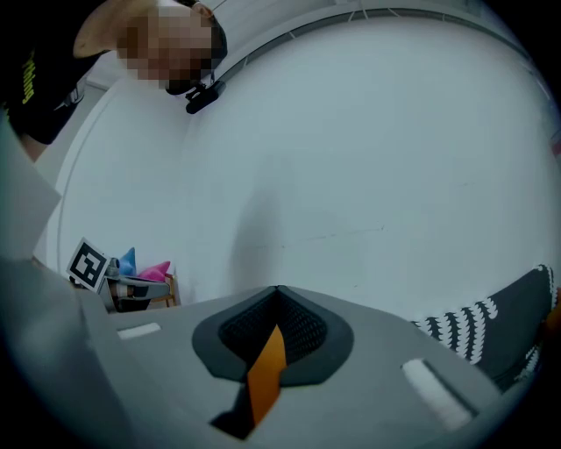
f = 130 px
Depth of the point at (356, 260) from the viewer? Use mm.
353 millimeters

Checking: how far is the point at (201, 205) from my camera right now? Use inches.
31.4 inches

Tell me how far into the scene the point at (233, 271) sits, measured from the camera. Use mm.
600 millimeters

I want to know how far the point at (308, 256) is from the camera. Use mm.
427 millimeters

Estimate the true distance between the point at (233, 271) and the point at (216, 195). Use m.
0.435 meters

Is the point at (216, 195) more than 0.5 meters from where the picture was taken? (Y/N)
Y

